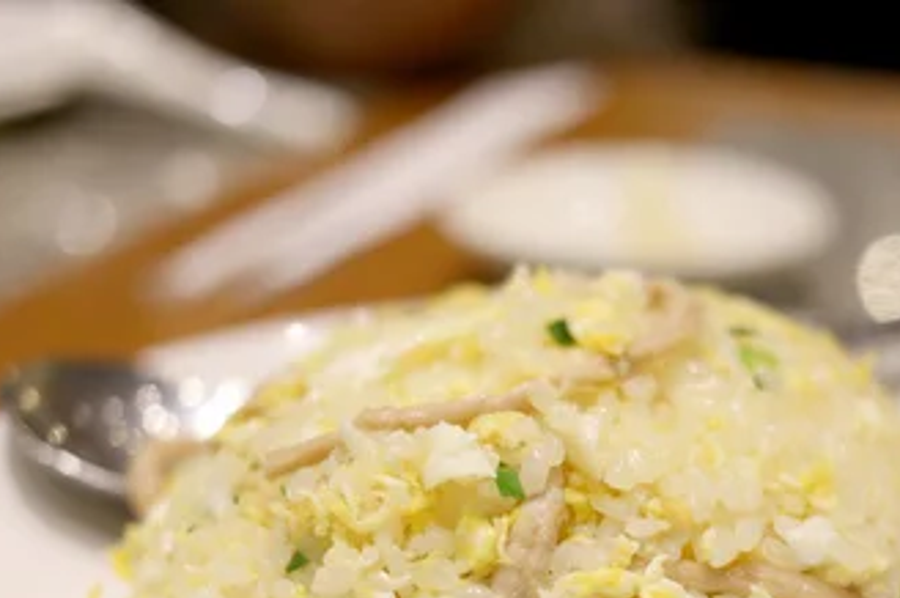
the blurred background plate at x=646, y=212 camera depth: 63cm
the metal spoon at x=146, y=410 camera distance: 45cm
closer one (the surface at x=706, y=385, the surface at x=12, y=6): the surface at x=706, y=385
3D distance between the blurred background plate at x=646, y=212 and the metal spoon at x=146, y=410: 21cm
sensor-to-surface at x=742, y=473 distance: 37cm
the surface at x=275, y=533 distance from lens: 37cm
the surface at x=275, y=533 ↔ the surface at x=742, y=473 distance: 7cm
